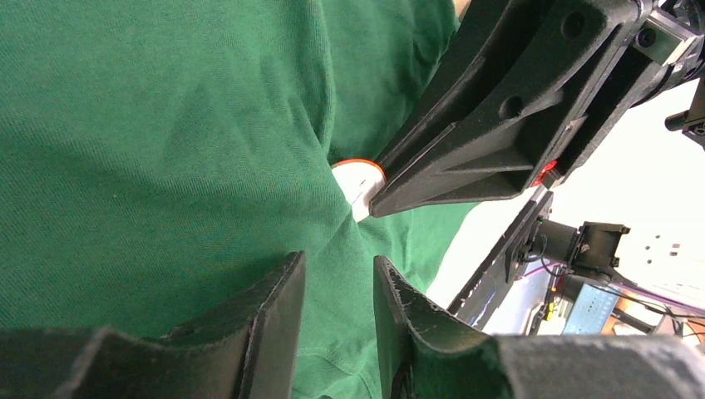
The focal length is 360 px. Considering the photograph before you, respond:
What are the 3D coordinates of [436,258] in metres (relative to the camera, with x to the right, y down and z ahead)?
(0.070, 0.050, 0.314)

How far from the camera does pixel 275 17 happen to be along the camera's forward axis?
129 millimetres

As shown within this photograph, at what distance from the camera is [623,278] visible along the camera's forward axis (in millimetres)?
470

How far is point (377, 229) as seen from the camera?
0.219 meters

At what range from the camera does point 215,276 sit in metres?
0.135

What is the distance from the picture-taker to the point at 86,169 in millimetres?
96

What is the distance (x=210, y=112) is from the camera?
121 millimetres

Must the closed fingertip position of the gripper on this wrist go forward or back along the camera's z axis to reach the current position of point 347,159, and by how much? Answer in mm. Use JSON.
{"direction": "forward", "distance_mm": 33}

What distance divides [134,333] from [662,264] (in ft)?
1.831

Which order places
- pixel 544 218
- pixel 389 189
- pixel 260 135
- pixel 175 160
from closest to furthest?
pixel 175 160, pixel 260 135, pixel 389 189, pixel 544 218

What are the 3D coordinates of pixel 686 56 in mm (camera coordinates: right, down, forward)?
(135, -59, 146)

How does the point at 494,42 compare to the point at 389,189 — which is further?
the point at 389,189

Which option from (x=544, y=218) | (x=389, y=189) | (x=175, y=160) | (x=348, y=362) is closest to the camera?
(x=175, y=160)

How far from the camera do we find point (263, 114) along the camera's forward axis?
13.6cm

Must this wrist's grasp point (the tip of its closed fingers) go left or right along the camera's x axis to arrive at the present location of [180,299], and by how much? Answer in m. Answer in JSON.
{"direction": "left", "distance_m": 0.055}

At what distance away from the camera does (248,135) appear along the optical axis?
0.132 metres

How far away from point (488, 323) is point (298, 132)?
51.3 cm

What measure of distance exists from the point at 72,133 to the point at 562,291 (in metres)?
1.212

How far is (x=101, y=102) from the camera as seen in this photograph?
0.096 m

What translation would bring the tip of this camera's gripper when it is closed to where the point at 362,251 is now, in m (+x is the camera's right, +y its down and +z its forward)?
(0.010, 0.003, 0.048)

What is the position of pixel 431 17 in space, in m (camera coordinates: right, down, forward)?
(0.040, -0.100, 0.194)

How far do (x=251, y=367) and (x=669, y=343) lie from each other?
70mm

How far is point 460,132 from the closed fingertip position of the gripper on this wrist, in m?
0.075

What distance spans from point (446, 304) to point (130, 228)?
0.346m

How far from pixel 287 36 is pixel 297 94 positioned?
0.070ft

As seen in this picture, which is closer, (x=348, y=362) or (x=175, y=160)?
(x=175, y=160)
